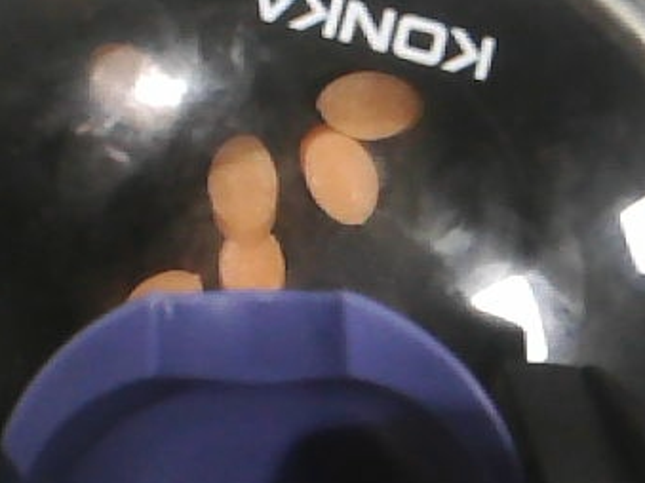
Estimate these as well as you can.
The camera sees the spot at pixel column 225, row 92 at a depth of 18.0 centimeters.
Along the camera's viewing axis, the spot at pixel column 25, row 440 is 9.1 centimeters out.
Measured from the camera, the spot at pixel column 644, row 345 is 17.0 centimeters away.
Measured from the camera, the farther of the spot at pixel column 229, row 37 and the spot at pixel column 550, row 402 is the spot at pixel column 229, row 37.
